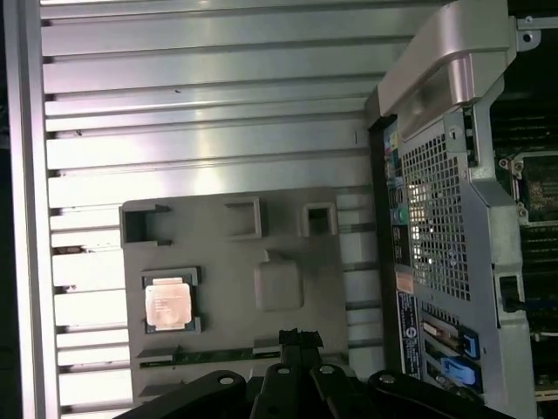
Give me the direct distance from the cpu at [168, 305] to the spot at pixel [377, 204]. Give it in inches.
Around 8.9 inches, point to point.
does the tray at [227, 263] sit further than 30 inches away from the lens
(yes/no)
no
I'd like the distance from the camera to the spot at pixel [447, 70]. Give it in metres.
Approximately 0.208 metres.
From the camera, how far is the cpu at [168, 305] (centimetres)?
Looks like 32.8 centimetres.
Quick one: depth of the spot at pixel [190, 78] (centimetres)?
The camera is 35.9 centimetres from the spot at pixel [190, 78].
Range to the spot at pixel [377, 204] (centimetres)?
The camera is 34.2 centimetres from the spot at pixel [377, 204].
